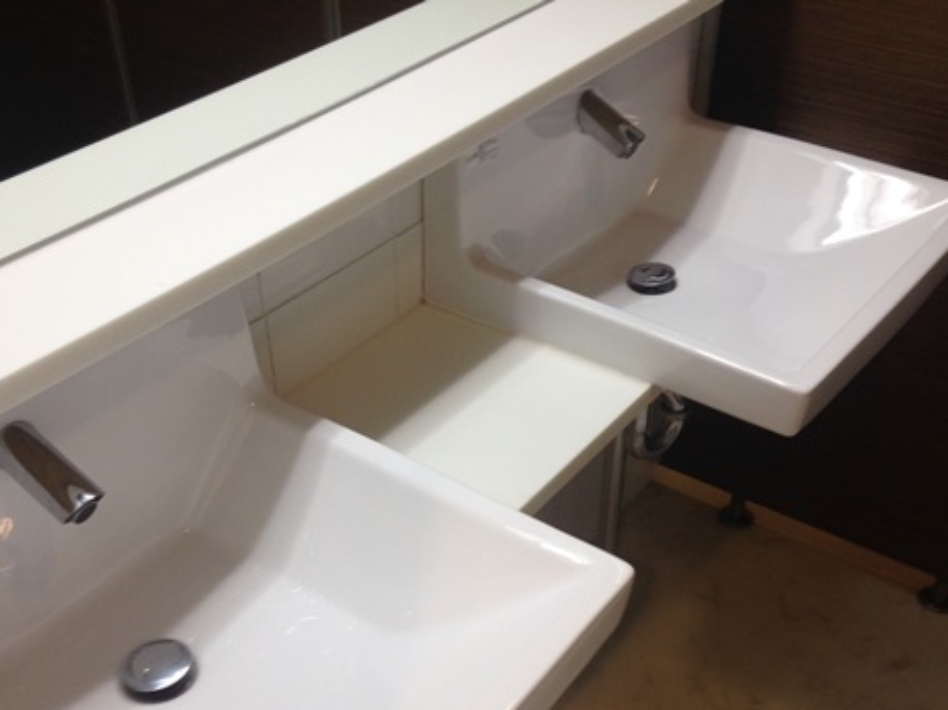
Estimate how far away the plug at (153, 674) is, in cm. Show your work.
Edge pixels: (120, 670), (197, 669)
Physical size ≈ 6.8 cm
Apparent size = √((197 - 120)² + (670 - 669)²) = 77 px
Focal length ≈ 1260 px
Depth = focal length · physical size / apparent size = 1260 · 6.8 / 77 = 111.3 cm
